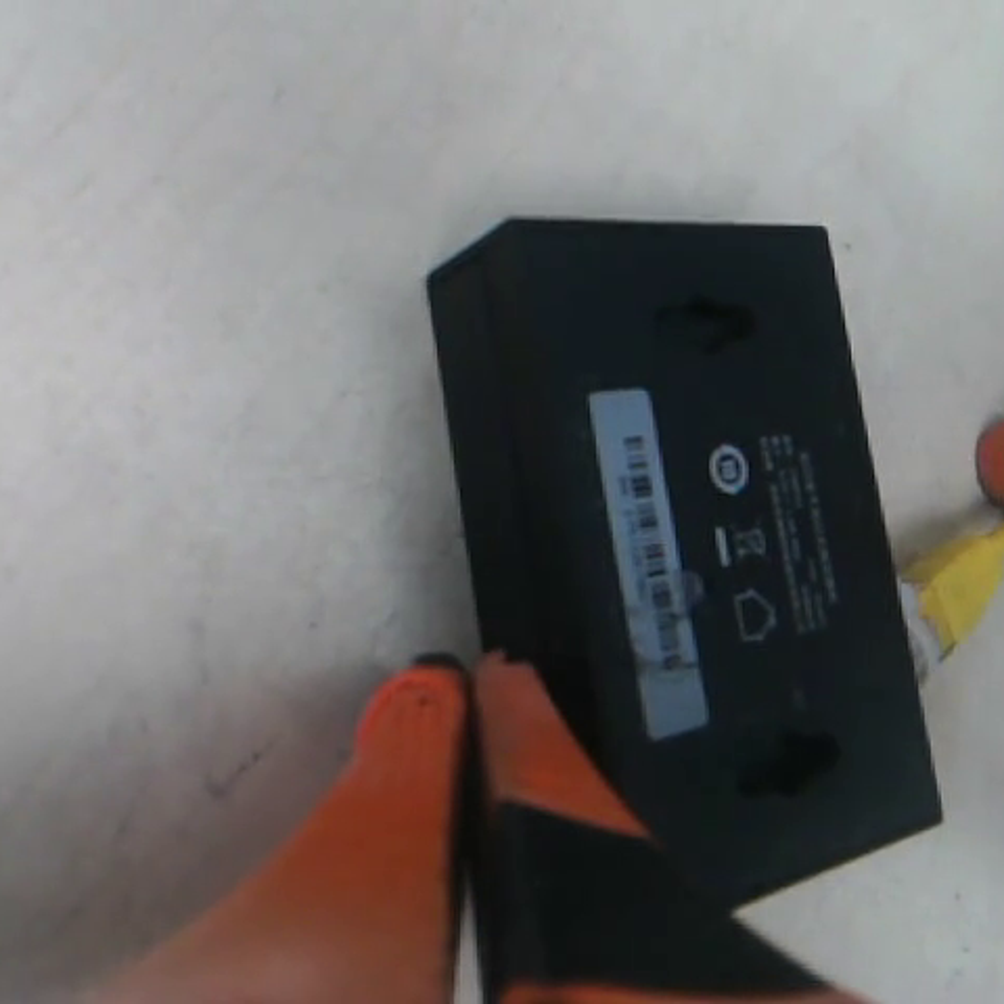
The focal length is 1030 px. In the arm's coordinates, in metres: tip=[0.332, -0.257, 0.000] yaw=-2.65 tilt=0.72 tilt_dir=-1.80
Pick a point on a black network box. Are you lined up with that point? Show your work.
Black network box: at (530, 503)
Spot straight below the gripper: (442, 723)
Gap right in the image ≈ 0.001 m
Gap up in the image ≈ 0.025 m
Image right, in the arm's axes = (cos(yaw), sin(yaw)) = (cos(-2.65), sin(-2.65)) = (-0.882, -0.472)
Image up, in the arm's axes = (-sin(yaw), cos(yaw)) = (0.472, -0.882)
Move = gap right × image right + gap up × image up = 0.001 × (-0.882, -0.472) + 0.025 × (0.472, -0.882) = (0.011, -0.023) m
New position = tip + move = (0.332, -0.257) + (0.011, -0.023) = (0.343, -0.280) m
Length of the move = √(0.011² + (-0.023)²) = 0.025 m
Lined up (within 0.02 m)? 0.025 ≥ 0.02, so no
